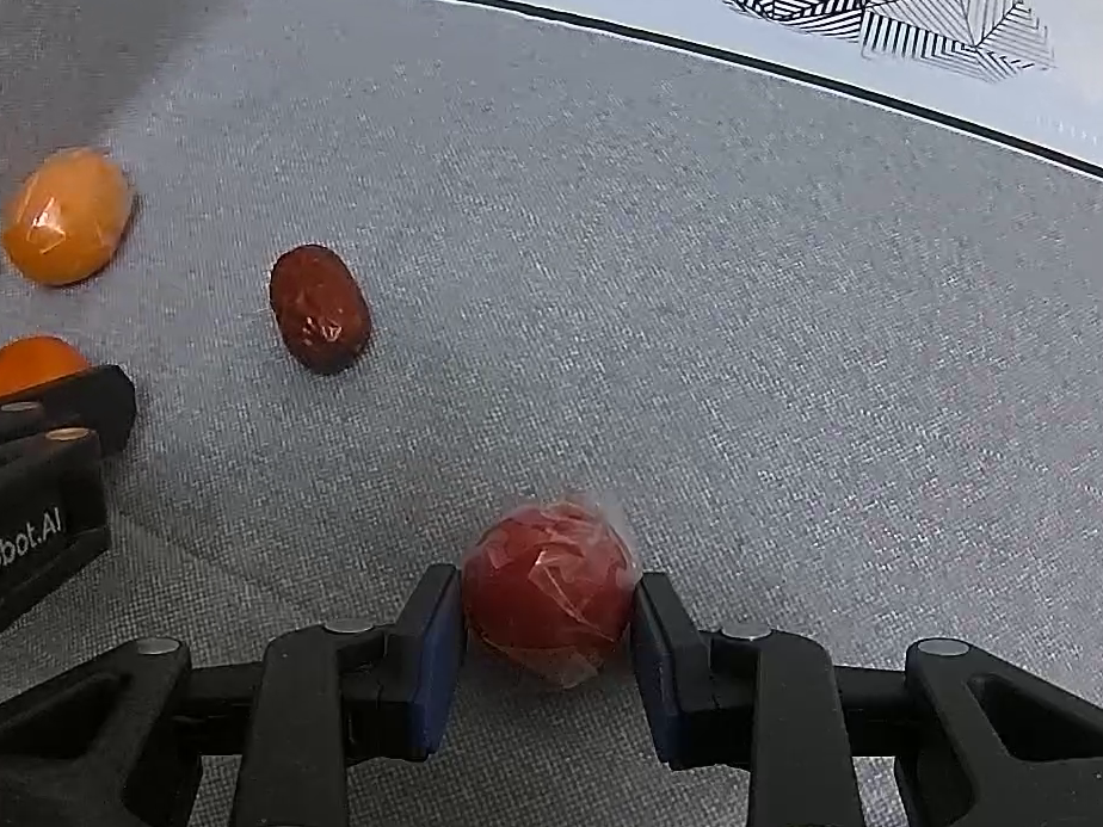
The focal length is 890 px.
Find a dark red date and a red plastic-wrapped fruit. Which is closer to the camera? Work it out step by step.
Dark red date: pixel (320, 308), depth ~ 19.7 cm
Red plastic-wrapped fruit: pixel (549, 592), depth ~ 13.1 cm
Compare the depths: 13.1 < 19.7
Closer to the camera: red plastic-wrapped fruit
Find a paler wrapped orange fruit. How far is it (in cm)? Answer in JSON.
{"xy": [66, 216], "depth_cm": 21.7}
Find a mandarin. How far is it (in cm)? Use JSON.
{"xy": [28, 365], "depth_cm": 17.5}
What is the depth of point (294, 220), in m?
0.236
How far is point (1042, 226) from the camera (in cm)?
22.4
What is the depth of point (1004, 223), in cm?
22.5
